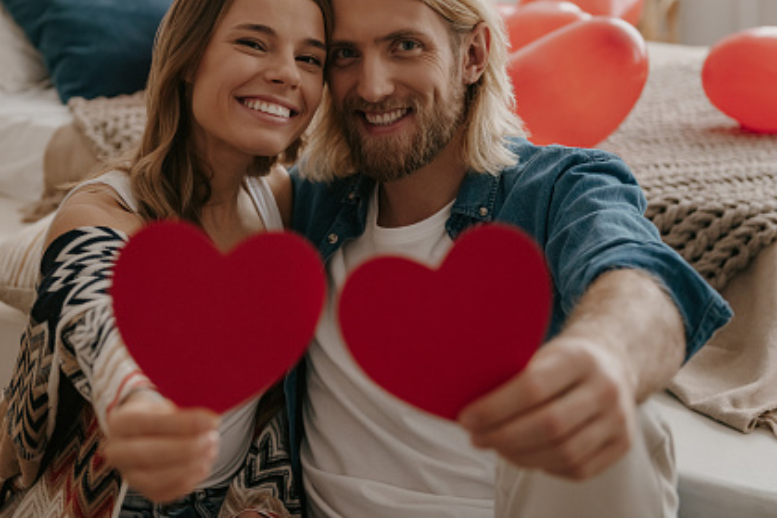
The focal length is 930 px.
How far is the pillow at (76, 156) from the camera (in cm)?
189.2
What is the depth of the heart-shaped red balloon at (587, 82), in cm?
178.7
